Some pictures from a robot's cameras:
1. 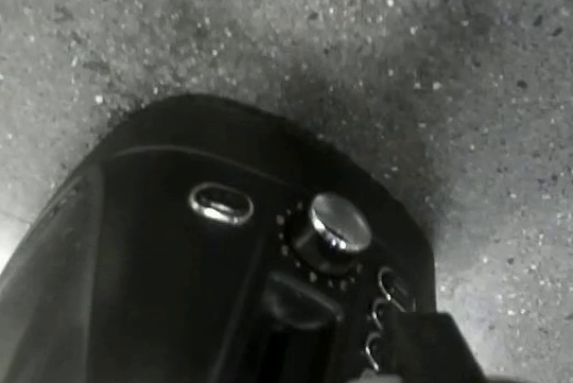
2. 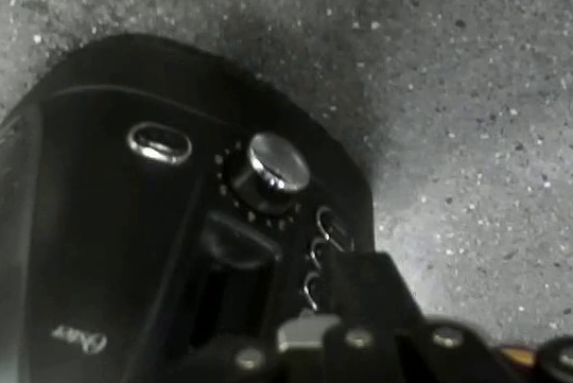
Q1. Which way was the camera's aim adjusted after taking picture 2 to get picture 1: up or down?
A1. up

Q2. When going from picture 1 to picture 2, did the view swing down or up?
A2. down

